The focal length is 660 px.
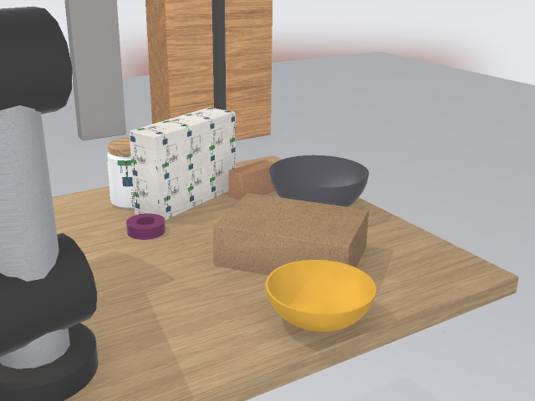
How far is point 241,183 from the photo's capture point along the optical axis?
1204 millimetres

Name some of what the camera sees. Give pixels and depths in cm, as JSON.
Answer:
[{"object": "box", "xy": [287, 234], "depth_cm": 93.2}]

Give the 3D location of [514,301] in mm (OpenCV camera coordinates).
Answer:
(856, 349, 2281)

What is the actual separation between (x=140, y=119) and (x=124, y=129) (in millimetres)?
357

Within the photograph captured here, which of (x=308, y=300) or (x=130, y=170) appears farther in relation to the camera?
(x=130, y=170)

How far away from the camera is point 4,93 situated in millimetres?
580

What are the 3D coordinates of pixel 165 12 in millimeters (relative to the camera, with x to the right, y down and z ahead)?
(-547, -1002, 3512)

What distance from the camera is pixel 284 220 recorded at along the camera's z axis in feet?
3.21

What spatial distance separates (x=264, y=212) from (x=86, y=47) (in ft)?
10.23

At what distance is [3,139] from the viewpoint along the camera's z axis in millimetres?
601

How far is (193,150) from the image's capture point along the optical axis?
1.15 meters

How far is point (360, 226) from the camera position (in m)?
0.97

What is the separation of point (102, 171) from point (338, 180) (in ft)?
8.03

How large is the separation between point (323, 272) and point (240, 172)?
0.37 metres

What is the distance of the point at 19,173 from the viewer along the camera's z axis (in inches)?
24.35

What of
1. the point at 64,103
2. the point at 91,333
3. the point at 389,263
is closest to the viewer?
the point at 64,103

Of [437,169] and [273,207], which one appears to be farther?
[437,169]

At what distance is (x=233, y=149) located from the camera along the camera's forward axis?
4.092ft
